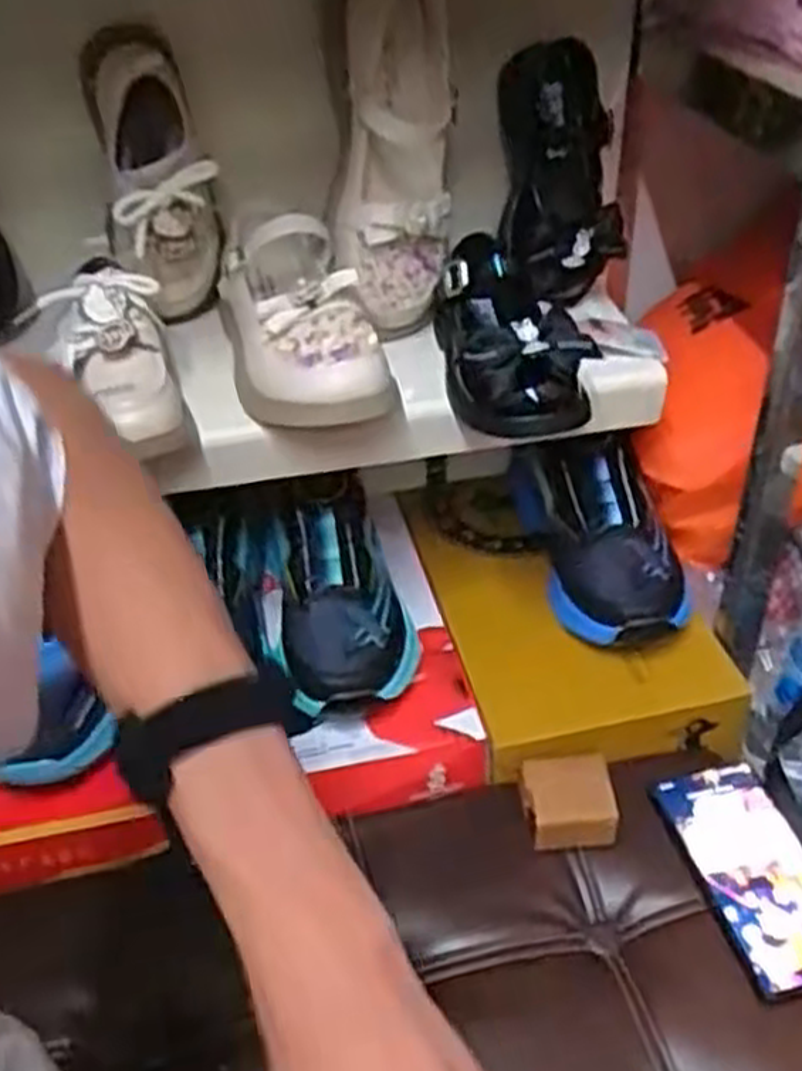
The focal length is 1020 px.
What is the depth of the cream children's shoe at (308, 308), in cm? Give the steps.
Edge pixels: (263, 219), (329, 429)
True size parallel to the image plane ≈ 14.4 cm
Size in the image = √((329 - 263)² + (429 - 219)²) = 220 px
Distance from the camera = focal length × true size / size in the image = 1020 × 14.4 / 220 = 66.8 cm
